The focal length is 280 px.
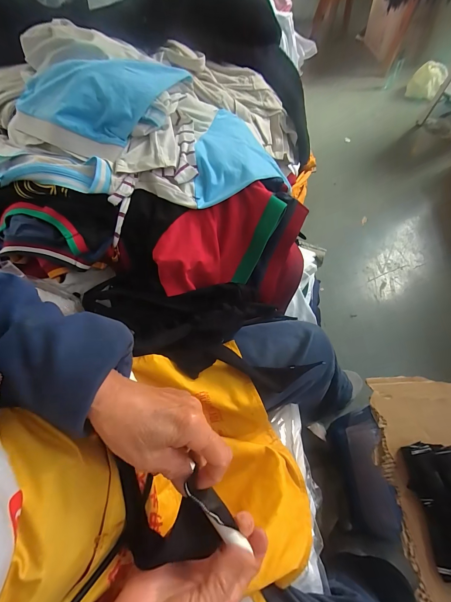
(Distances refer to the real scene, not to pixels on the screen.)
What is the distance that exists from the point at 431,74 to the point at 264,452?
2119 millimetres

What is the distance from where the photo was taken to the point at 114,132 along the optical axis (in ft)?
1.317

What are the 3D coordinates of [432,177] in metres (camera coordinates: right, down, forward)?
(0.966, -0.576, 1.305)

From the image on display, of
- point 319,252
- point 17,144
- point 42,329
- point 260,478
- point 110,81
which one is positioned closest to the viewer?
point 42,329

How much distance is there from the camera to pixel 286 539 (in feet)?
0.961

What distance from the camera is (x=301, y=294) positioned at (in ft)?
1.892

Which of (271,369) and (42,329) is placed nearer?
(42,329)

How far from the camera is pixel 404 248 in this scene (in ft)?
3.564

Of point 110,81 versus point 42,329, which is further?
point 110,81

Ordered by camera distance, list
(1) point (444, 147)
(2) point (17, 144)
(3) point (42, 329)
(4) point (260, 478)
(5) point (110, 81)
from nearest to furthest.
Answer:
(3) point (42, 329)
(4) point (260, 478)
(5) point (110, 81)
(2) point (17, 144)
(1) point (444, 147)

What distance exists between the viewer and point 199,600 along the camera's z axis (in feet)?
0.662

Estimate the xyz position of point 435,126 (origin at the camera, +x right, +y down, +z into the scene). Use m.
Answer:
(1.083, -0.896, 1.445)

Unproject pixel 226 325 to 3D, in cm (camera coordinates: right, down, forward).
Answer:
(0.1, 3.2, 37.6)

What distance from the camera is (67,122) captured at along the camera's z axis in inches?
15.40

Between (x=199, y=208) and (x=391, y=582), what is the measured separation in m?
0.710

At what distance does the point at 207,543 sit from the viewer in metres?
0.236

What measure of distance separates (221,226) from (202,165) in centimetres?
9.1

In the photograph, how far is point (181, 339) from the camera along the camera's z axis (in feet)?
1.216

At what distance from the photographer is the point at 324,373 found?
422mm

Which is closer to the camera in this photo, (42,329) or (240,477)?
(42,329)

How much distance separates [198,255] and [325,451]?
1.634 ft

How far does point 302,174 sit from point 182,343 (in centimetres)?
113.2

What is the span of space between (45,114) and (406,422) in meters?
0.724
